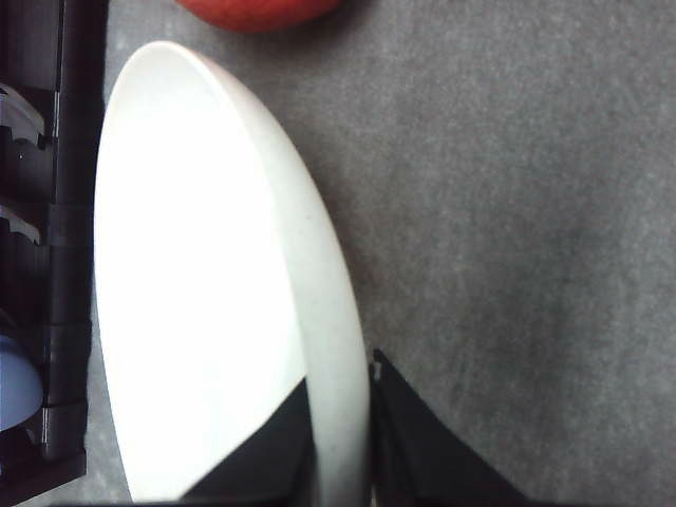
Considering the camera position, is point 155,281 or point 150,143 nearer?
point 150,143

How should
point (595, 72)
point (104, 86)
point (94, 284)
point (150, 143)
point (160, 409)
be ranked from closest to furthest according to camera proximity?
1. point (595, 72)
2. point (150, 143)
3. point (160, 409)
4. point (104, 86)
5. point (94, 284)

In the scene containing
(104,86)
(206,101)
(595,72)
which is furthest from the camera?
(104,86)

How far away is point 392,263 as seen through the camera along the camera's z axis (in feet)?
0.54

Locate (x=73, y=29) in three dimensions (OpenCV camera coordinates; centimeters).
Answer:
(-14.1, -11.3, 24.3)

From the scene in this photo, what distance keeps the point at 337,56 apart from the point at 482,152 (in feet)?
0.22

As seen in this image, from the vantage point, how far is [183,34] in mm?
222

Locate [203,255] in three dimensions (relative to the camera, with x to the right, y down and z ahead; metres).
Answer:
(-0.066, 0.001, 0.212)

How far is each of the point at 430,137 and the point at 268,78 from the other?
0.254 ft

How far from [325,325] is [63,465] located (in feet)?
0.96

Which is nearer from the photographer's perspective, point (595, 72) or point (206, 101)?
point (595, 72)

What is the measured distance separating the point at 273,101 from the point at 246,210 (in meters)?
0.05

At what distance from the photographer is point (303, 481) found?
0.248ft

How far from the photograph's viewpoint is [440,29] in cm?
15.0

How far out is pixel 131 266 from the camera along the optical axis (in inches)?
9.35

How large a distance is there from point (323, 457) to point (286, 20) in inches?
4.90

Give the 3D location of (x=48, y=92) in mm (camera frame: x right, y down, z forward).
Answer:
(-154, -82, 245)

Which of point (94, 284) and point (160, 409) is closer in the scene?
point (160, 409)

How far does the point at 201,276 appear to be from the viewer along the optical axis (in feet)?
0.71

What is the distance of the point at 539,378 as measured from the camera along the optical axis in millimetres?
139

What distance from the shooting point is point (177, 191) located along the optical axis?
0.21 m

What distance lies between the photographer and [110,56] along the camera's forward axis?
0.26m

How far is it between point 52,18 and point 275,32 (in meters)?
0.14
